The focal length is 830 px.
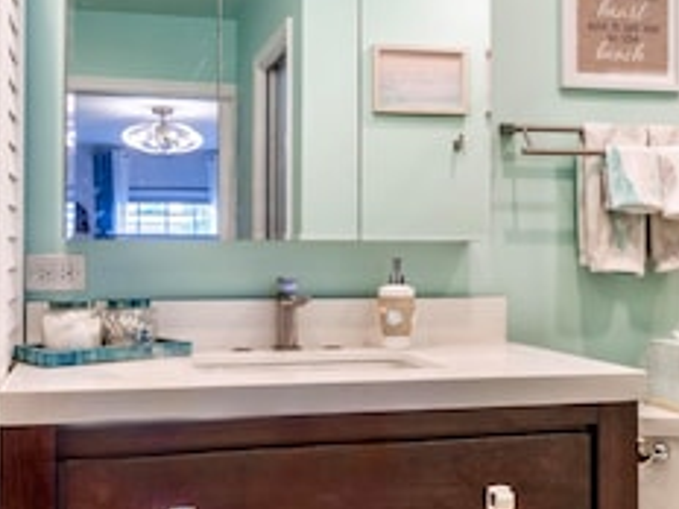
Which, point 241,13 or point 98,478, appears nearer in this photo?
point 98,478

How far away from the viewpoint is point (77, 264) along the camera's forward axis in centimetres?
175

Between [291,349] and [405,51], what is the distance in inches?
29.0

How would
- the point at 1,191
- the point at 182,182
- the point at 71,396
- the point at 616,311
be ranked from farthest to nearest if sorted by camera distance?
the point at 616,311, the point at 182,182, the point at 1,191, the point at 71,396

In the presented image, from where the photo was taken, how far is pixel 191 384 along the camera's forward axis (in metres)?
1.26

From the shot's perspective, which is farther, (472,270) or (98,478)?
(472,270)

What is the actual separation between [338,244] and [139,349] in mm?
544

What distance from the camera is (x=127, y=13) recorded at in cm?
179

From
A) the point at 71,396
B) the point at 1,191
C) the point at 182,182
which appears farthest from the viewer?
the point at 182,182

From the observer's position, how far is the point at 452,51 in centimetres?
197

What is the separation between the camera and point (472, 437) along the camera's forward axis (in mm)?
1379

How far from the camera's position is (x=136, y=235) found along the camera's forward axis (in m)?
1.79

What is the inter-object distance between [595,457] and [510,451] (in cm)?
16

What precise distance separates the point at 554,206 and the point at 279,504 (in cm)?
115

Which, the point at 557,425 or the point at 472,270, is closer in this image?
the point at 557,425

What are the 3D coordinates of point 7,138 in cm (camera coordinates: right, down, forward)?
(-60, -21, 147)

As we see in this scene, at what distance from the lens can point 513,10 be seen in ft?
6.78

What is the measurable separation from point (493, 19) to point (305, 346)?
92cm

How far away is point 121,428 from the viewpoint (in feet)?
3.98

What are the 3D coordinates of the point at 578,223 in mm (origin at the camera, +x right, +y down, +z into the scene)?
(585, -75, 2096)

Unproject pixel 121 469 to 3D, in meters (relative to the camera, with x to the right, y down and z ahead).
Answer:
(-0.33, 0.32, 1.21)

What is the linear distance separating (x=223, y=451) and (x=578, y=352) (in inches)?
44.9

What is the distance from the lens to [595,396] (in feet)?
4.71
